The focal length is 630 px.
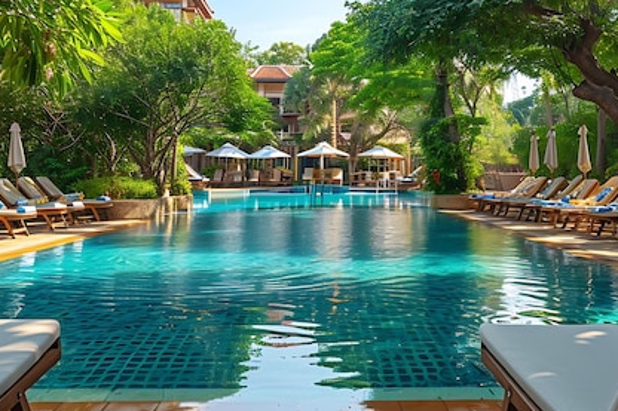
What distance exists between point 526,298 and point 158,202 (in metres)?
13.3

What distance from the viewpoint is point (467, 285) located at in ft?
23.2

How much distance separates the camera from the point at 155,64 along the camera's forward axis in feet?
55.7

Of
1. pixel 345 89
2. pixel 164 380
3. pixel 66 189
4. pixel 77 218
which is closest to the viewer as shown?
pixel 164 380

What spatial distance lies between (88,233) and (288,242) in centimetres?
423

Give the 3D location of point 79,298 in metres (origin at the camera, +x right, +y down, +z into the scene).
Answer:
(-2.31, 0.94, 6.49)

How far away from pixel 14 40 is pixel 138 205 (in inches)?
519

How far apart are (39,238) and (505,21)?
1116 cm

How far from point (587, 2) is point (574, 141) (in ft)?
23.0

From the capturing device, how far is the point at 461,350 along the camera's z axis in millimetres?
4563

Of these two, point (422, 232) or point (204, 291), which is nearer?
point (204, 291)

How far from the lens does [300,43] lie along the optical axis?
58.5m

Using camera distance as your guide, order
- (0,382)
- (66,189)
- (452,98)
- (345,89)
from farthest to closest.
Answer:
(345,89) > (452,98) > (66,189) > (0,382)

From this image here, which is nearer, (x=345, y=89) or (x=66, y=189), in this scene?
(x=66, y=189)

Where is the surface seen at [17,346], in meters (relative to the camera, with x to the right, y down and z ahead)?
(-1.00, 0.48, 2.22)

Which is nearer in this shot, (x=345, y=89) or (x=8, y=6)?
(x=8, y=6)

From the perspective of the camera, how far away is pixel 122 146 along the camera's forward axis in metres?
19.3

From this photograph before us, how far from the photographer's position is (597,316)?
557 centimetres

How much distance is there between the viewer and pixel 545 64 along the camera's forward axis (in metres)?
18.5

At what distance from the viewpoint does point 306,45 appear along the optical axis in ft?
184

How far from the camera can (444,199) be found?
2034 cm

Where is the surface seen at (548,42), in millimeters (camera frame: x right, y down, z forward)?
(5941, -4044, 15254)

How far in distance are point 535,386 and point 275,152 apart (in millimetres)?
35673
